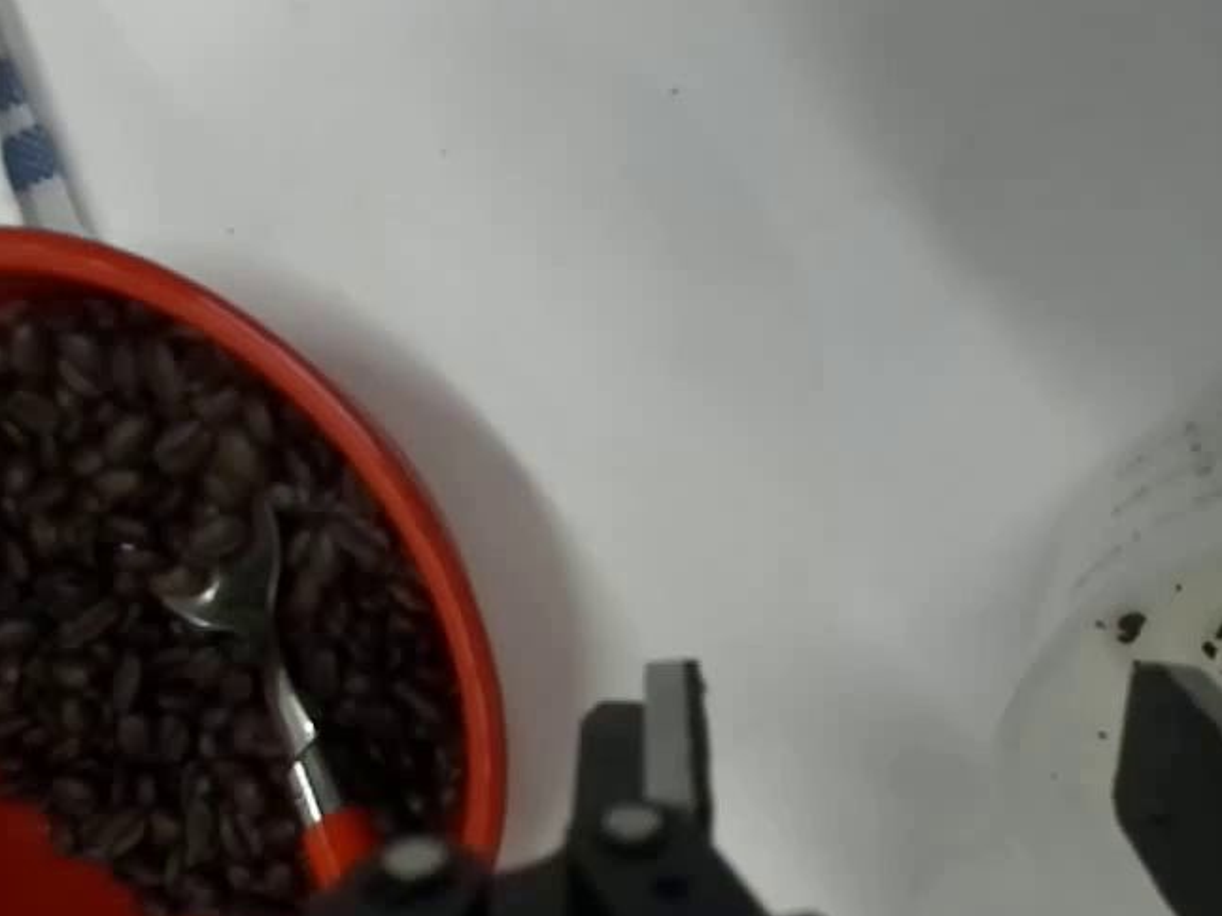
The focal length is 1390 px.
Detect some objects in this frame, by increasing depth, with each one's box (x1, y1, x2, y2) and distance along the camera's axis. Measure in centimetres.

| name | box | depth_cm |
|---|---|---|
| dark coffee bean | [142, 338, 185, 414] | 24.9 |
| dark coffee bean | [55, 334, 102, 399] | 25.4 |
| dark coffee bean | [151, 421, 215, 478] | 26.1 |
| dark coffee bean | [181, 516, 247, 567] | 27.4 |

